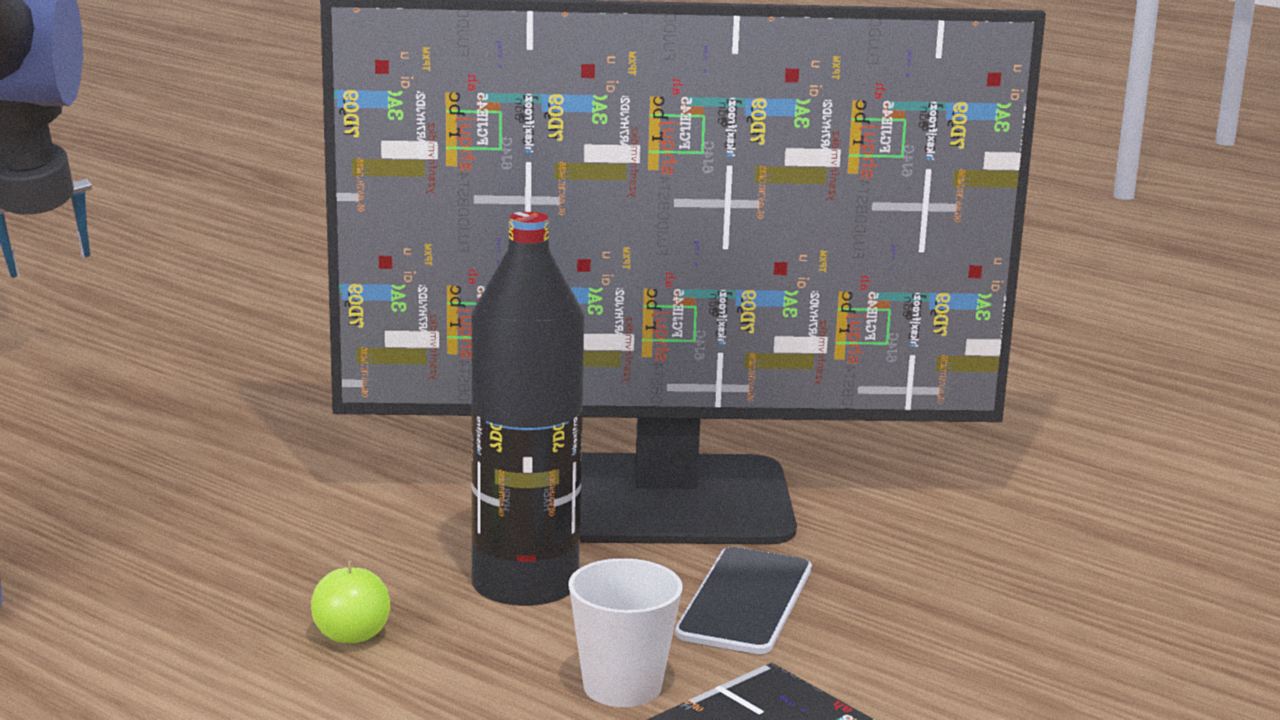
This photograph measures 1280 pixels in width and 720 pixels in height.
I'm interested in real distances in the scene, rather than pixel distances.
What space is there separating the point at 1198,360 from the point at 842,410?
1.923 ft

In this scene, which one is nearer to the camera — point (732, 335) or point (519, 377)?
point (519, 377)

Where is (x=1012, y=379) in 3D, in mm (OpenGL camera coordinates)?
(391, -20, -2055)

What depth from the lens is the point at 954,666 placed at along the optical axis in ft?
4.917

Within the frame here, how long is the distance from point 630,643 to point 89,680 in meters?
0.402

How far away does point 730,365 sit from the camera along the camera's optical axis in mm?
1704

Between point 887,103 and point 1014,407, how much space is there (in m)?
0.477

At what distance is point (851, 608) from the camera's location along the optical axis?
1.580 m

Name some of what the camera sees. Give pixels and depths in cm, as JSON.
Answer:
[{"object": "phone", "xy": [744, 600], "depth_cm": 156.9}, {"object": "bottle", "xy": [526, 424], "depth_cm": 150.9}]

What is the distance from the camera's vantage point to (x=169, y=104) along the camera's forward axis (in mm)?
3016

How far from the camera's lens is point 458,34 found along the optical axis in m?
1.589

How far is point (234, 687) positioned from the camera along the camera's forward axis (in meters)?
1.439

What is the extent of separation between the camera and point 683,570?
1.632 meters

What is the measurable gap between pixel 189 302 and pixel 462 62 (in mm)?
722

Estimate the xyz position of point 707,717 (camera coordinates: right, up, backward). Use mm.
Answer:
(47, -247, -1355)

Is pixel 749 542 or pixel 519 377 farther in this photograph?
pixel 749 542

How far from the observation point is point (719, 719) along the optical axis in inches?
53.27

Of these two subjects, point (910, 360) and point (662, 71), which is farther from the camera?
point (910, 360)
